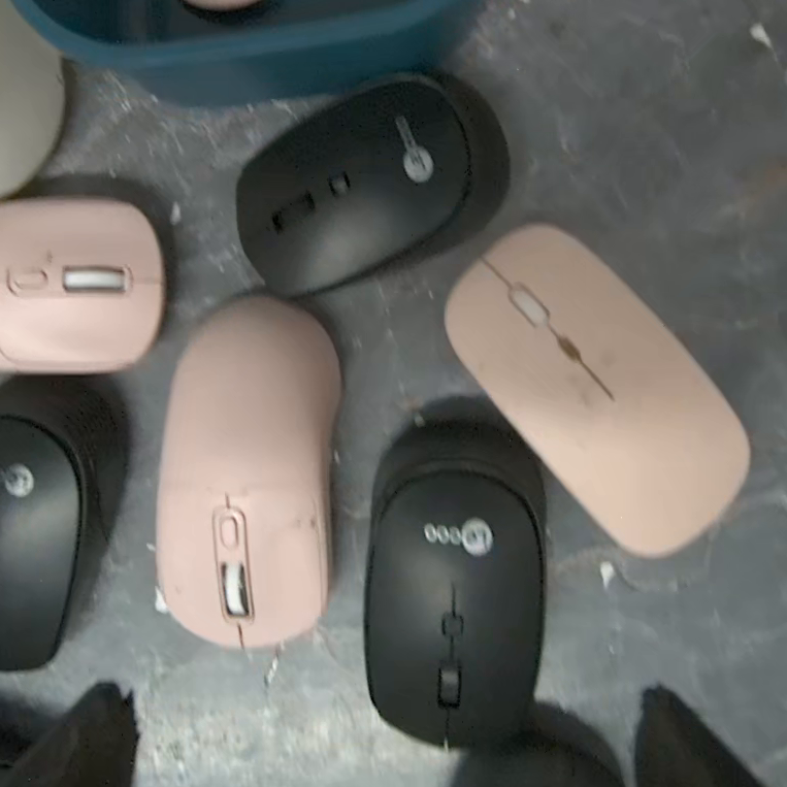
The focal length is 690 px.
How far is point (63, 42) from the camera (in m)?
0.205
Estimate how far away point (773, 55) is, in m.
0.248
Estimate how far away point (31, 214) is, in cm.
24.1
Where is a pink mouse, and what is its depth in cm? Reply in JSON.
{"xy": [18, 285], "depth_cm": 23.2}
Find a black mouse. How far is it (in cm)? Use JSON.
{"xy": [382, 177], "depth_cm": 22.8}
